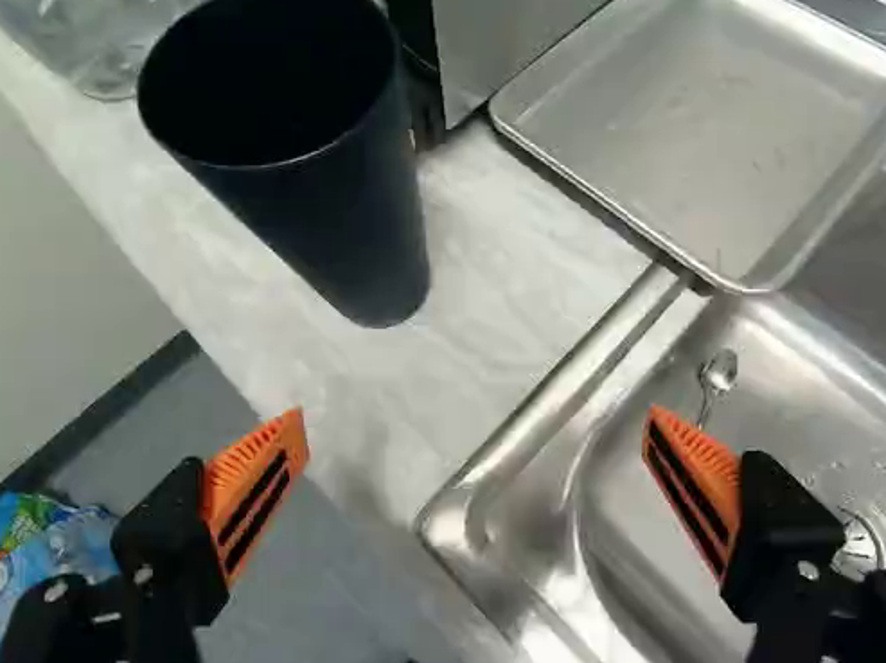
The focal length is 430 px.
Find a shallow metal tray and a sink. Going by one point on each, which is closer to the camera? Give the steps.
Shallow metal tray: at (716, 96), depth ≈ 34.6 cm
Sink: at (549, 397), depth ≈ 26.7 cm
Comparison: 26.7 < 34.6
Closer to the camera: sink
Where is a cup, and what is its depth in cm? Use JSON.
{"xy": [351, 221], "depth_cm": 16.8}
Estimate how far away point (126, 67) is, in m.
0.35
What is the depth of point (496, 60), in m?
0.29
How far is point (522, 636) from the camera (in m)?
0.22
